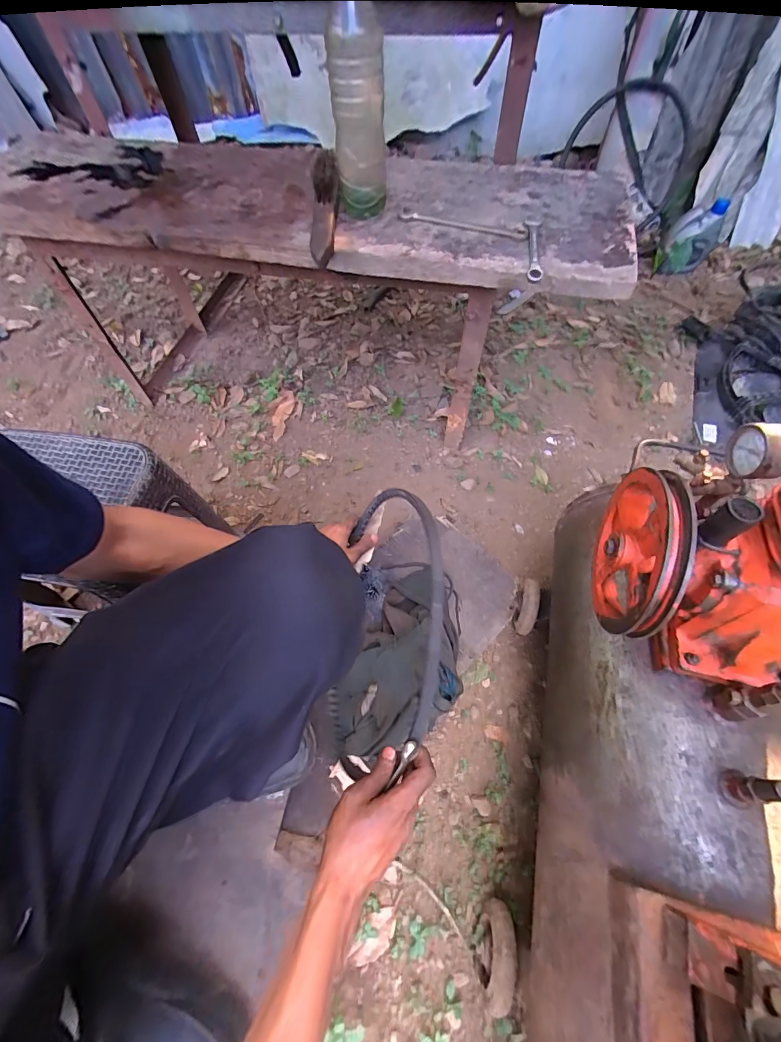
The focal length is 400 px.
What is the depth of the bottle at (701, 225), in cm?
110.7
